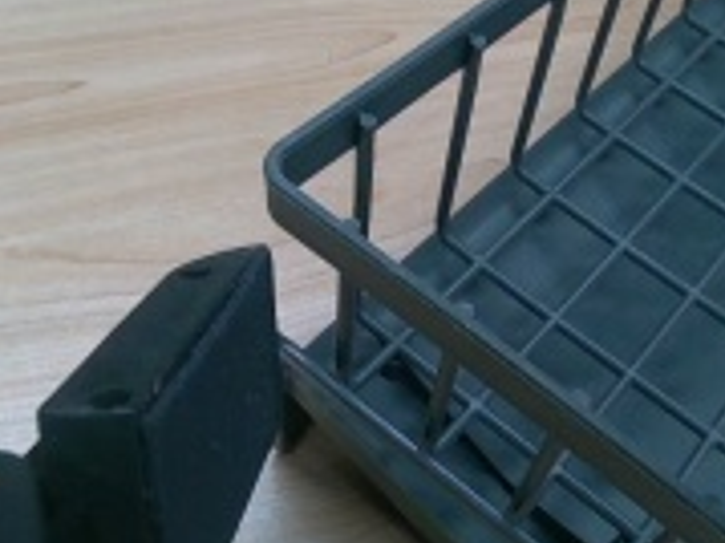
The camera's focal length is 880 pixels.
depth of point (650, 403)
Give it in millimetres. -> 212
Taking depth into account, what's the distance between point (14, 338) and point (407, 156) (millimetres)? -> 117
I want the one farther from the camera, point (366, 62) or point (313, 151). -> point (366, 62)
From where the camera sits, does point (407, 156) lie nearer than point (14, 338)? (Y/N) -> N.
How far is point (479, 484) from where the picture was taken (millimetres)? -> 188
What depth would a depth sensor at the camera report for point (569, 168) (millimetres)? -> 259
